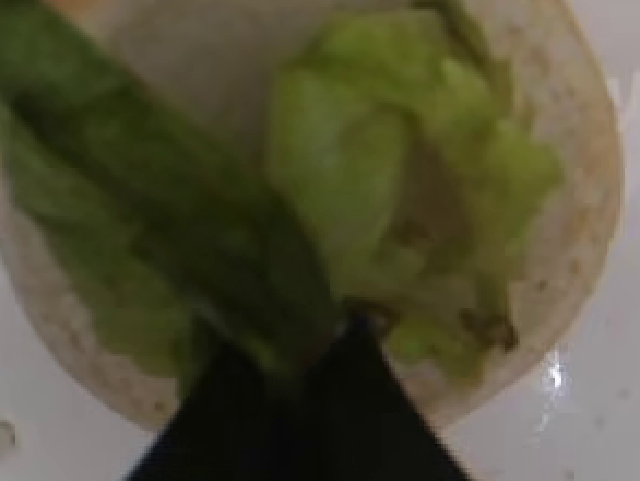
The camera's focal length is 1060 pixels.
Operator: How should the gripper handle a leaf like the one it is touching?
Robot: Pinch it lightly and lift it slowly so the soft leaf doesn't tear or get crushed.
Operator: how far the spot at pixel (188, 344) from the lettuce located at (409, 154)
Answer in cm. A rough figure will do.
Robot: 3
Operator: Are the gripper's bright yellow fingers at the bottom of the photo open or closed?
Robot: The gripper fingers at the bottom are black, not yellow, and their tips are close together.
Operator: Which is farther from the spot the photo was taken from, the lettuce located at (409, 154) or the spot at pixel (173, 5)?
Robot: spot at pixel (173, 5)
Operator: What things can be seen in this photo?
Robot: There are green leaves, a round beige tortilla-like piece under them, a shiny white surface and black gripper fingers.
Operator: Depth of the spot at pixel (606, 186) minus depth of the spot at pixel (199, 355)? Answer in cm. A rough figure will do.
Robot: 4
